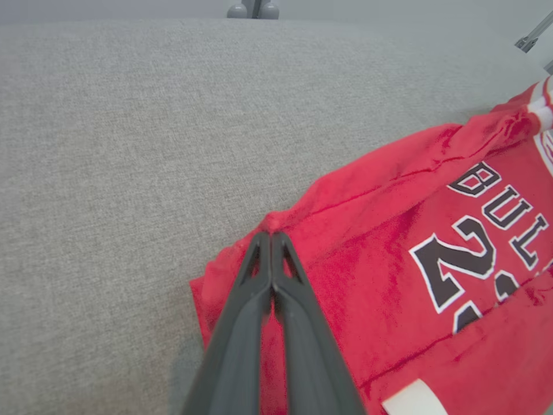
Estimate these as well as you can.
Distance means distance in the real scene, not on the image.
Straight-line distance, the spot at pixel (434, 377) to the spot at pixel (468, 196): 0.146 metres.
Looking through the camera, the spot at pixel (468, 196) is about 0.224 metres away.
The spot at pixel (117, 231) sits 0.149 metres from the camera.
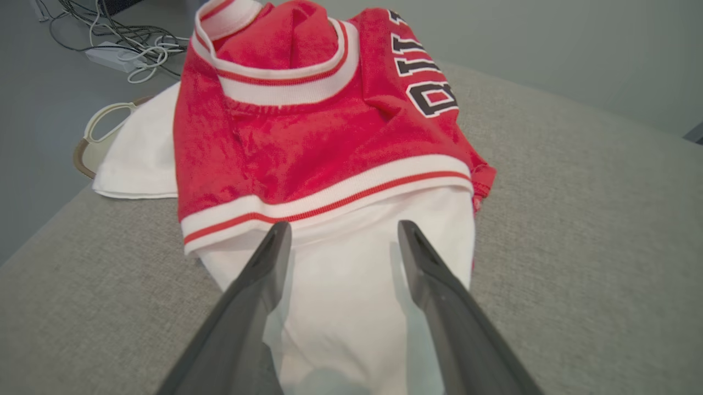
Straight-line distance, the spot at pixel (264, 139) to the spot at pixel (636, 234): 0.233 metres.
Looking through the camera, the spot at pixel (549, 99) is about 0.253 metres away.
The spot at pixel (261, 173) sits 0.143 metres from the camera.
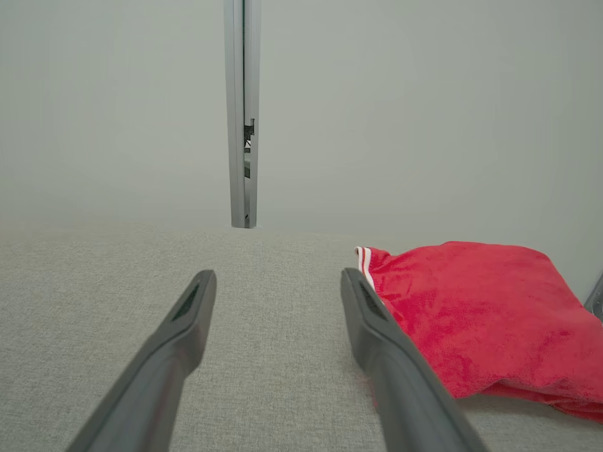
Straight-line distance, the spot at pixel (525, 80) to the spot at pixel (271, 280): 0.701 metres.
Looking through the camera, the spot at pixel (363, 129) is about 0.725 metres away.
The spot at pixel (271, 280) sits 0.349 metres from the camera.
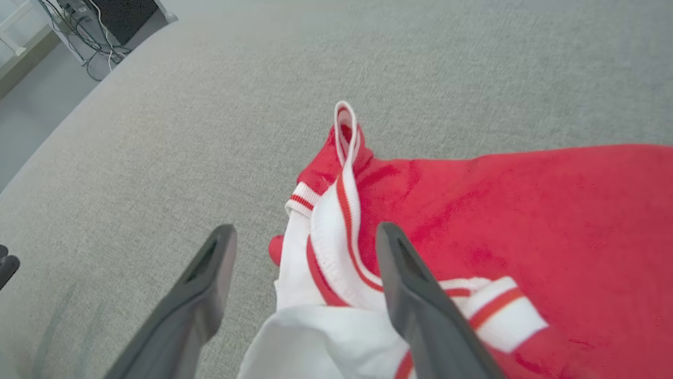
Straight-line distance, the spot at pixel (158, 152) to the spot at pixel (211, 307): 0.292 metres.
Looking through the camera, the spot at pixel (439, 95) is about 0.243 metres away.
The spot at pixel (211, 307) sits 0.077 metres from the camera.
